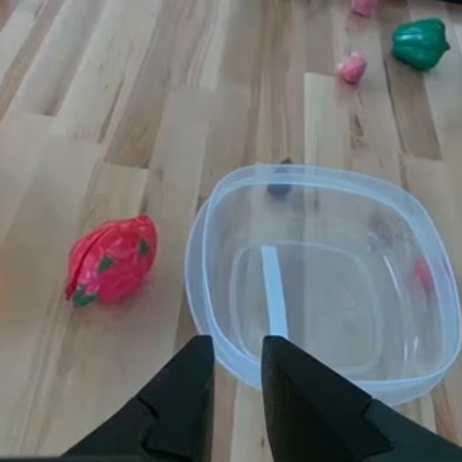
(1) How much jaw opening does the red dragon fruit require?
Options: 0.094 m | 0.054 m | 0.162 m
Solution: 0.054 m
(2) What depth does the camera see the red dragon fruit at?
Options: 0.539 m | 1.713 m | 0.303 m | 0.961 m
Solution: 0.303 m
